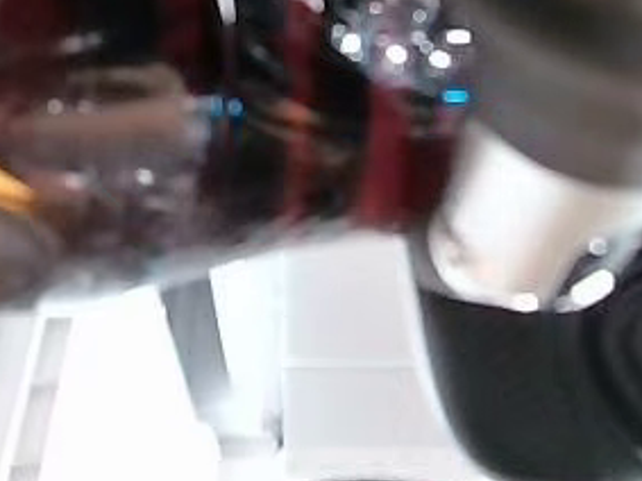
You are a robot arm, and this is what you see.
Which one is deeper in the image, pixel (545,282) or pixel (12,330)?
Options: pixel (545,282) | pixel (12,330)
pixel (12,330)
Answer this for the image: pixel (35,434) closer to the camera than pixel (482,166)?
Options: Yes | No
No
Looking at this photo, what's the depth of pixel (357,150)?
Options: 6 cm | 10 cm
10 cm
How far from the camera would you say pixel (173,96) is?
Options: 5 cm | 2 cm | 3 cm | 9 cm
9 cm
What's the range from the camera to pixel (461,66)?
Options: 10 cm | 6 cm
10 cm
